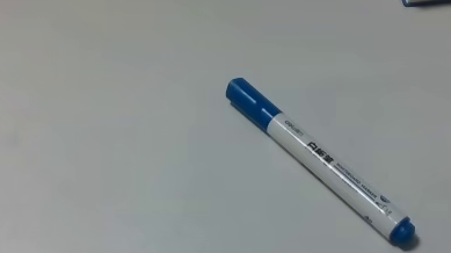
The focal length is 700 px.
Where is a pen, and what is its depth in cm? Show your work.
Location: (337, 175)
Opposite edges: (230, 82), (411, 240)
Span in pixels = √((411 - 230)² + (240 - 82)²) = 240 px
Actual span ≈ 13.9 cm
Depth = focal length × actual span / span in pixels = 700 × 13.9 / 240 = 40.5 cm
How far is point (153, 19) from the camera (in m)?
0.456
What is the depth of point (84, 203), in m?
0.383
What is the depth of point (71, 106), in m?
0.417
